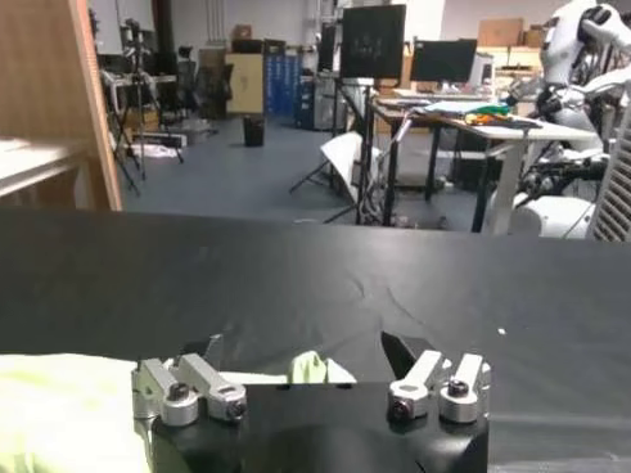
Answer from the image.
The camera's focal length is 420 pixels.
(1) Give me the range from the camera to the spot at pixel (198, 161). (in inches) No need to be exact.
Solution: 172
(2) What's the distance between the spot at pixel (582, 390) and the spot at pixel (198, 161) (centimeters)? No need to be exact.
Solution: 439
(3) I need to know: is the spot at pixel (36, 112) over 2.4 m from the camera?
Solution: no
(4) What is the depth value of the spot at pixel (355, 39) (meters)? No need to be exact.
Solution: 2.08
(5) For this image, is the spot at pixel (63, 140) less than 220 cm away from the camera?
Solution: yes
